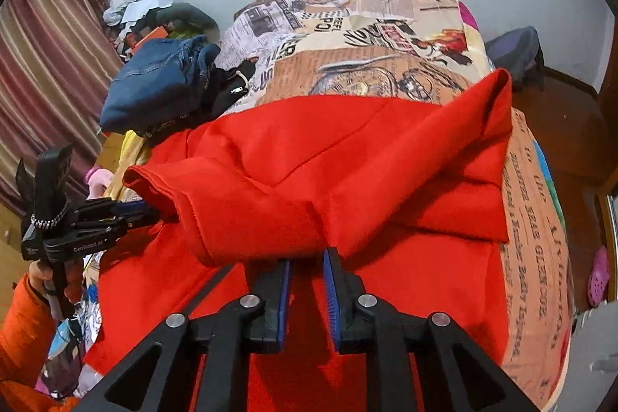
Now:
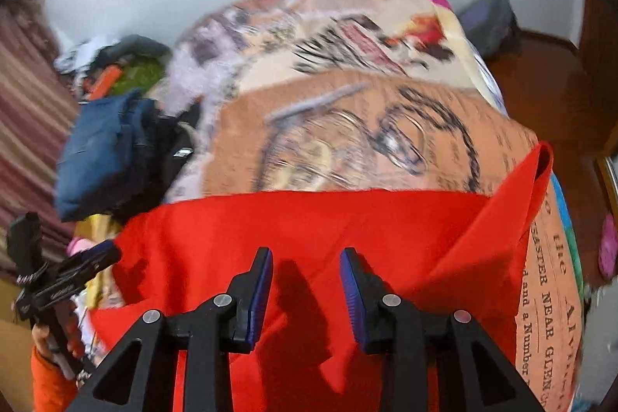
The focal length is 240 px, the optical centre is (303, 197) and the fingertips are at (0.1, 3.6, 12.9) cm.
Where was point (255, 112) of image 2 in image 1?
[309, 64]
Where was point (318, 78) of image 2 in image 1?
[362, 48]
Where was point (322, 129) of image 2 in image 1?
[361, 76]
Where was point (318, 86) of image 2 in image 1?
[362, 53]
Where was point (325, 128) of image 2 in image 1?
[364, 75]
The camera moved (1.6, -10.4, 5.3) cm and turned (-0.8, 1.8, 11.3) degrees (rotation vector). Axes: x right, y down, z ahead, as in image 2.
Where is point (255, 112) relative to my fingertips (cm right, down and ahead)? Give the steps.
In image 1: (309, 64)
Lens distortion: too large to triangulate
Depth by eye ≈ 27.6 cm
Right of the camera ≈ -5.8 cm
Down from the camera ≈ -10.4 cm
From the fingertips = (right, down, depth) - fingertips = (-5.8, -10.4, 27.6) - (0.1, 3.6, 12.9) = (-5.9, -14.0, 14.7) cm
If I closed now, would that point be between the fingertips? no
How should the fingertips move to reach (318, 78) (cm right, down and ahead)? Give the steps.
In image 1: (362, 48)
Lens distortion: too large to triangulate
Depth by eye ≈ 25.0 cm
Right of the camera ≈ 1.7 cm
Down from the camera ≈ -13.7 cm
From the fingertips = (right, down, depth) - fingertips = (1.7, -13.7, 25.0) - (0.1, 3.6, 12.9) = (1.6, -17.3, 12.1) cm
If I closed now, would that point be between the fingertips? no
